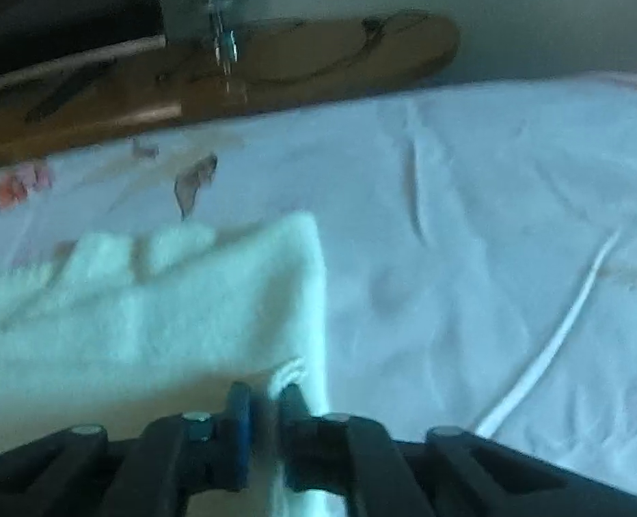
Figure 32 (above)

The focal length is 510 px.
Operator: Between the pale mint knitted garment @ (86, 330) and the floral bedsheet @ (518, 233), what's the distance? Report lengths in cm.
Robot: approx 21.8 centimeters
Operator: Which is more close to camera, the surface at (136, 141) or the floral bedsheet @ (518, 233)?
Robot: The closer one is the floral bedsheet @ (518, 233).
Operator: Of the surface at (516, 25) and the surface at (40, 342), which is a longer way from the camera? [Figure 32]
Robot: The farther one is the surface at (516, 25).
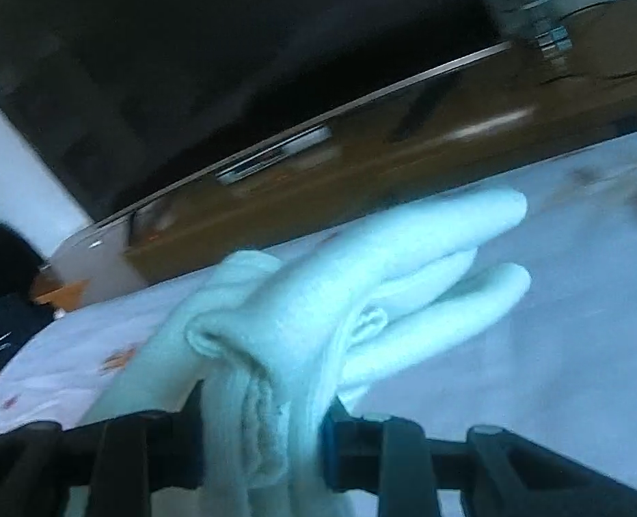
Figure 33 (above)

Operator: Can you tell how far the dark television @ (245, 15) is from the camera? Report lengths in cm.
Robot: 83.9 centimeters from the camera.
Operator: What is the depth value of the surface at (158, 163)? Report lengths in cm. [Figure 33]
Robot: Depth: 115.1 centimeters.
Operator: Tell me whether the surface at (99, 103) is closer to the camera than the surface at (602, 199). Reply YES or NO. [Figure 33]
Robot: NO
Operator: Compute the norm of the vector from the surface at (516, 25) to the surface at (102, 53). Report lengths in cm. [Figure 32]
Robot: The distance is about 85.1 centimeters.
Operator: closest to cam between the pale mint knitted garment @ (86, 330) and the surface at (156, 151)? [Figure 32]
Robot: The nearer one is the pale mint knitted garment @ (86, 330).
